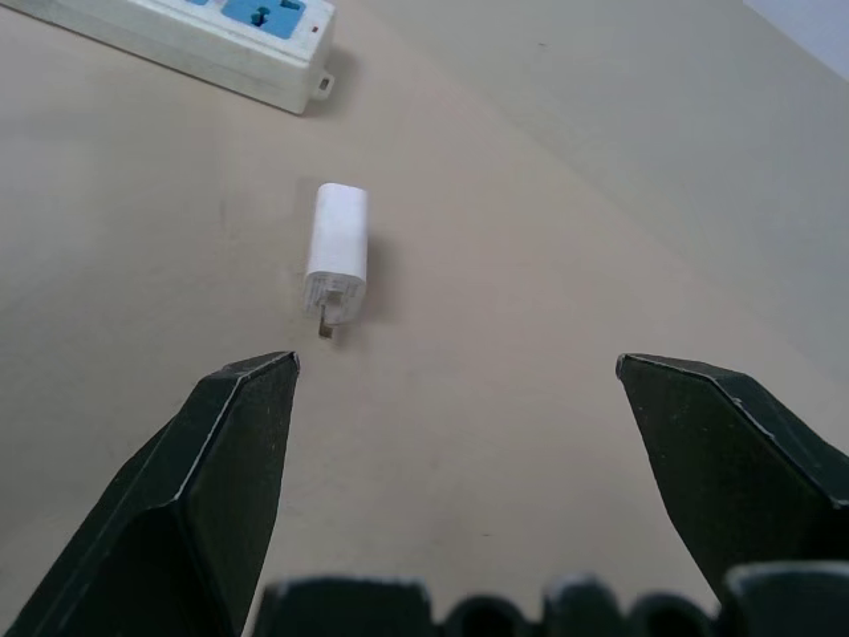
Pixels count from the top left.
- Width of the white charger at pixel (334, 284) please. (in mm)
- 23 millimeters
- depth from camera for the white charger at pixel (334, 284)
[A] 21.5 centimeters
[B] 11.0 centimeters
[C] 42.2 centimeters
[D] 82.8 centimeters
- A
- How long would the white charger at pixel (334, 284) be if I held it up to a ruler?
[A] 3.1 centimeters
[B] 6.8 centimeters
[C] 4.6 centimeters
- B
